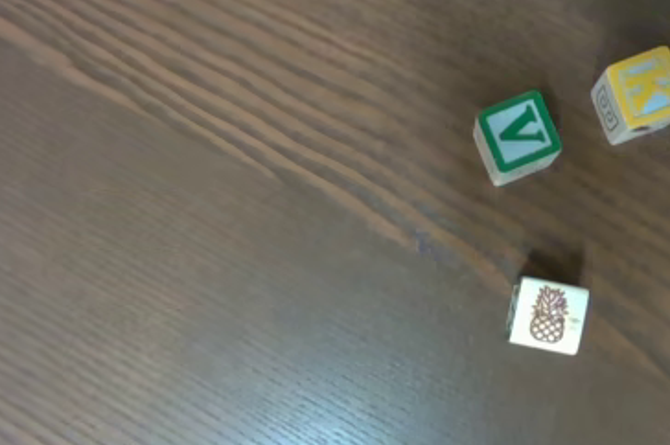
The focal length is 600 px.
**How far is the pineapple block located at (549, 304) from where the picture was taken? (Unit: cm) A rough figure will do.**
26

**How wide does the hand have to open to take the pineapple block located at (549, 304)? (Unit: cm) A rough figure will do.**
3

